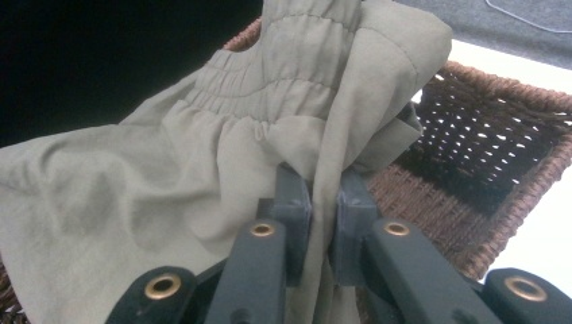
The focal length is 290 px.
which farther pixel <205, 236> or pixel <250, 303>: Pixel <205, 236>
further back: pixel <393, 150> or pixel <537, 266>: Pixel <537, 266>
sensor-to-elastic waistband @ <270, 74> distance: 13 cm
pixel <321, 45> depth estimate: 11 cm
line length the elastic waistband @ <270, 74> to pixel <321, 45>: 3 cm
